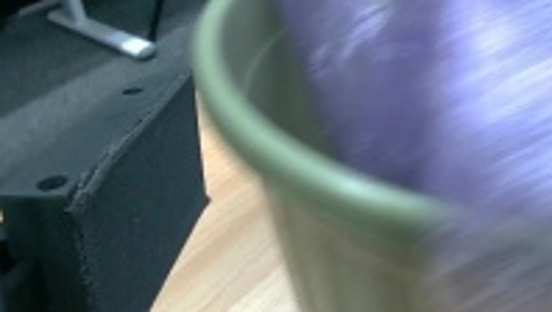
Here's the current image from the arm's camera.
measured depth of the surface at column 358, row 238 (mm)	136
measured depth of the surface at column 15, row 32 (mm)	2136
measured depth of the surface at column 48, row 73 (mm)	1905
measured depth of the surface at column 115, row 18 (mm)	2126
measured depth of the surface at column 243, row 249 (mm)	394
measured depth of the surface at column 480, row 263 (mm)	121
